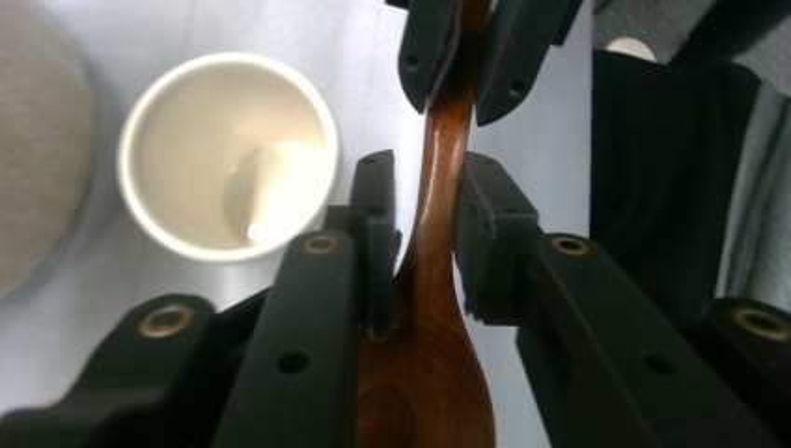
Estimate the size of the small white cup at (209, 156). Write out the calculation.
Physical size ≈ 6.2 cm
Endpoints: (120, 156), (336, 156)
Apparent size = 336 - 120 = 216 px
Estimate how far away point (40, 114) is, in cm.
13.6
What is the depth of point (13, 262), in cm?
14.5
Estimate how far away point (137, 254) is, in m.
0.178
